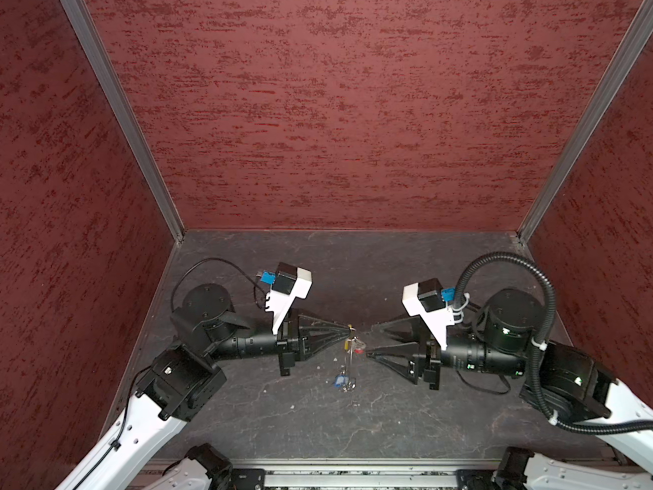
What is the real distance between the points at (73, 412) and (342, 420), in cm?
58.7
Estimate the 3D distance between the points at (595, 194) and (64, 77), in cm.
128.0
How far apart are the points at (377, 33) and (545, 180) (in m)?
0.679
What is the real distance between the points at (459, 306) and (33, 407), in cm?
78.1
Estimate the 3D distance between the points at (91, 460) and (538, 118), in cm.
115.7
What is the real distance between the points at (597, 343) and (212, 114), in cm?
116.5
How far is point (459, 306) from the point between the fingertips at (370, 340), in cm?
14.6
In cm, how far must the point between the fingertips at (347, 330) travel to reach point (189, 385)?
22.1
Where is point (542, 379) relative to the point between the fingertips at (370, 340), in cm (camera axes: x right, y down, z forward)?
19.8, 2.7, -9.9
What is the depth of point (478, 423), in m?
0.851
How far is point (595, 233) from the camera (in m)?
0.945
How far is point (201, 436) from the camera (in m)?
0.834
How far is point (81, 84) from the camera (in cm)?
80.0
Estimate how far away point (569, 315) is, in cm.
105.2
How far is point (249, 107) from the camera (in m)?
0.928
